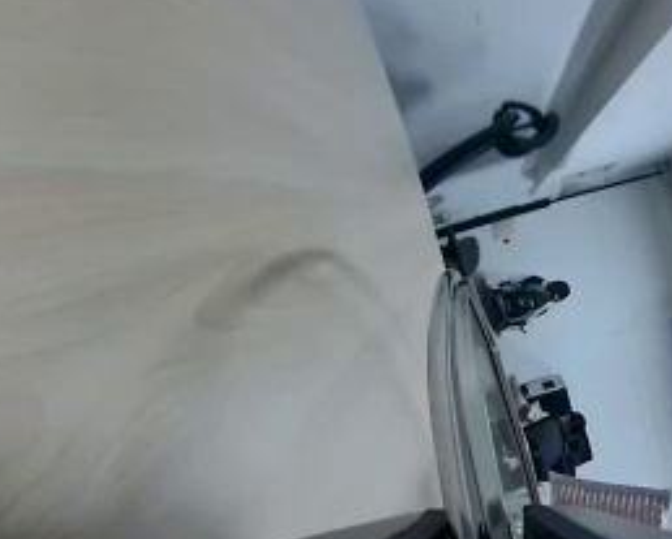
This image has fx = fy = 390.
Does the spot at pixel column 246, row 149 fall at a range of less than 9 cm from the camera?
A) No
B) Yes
A
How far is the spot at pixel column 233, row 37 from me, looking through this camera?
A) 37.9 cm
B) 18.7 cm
B
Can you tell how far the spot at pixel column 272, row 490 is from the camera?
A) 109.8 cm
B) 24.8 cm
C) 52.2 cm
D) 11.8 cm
D
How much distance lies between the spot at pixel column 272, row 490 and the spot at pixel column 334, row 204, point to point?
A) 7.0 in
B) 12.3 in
A
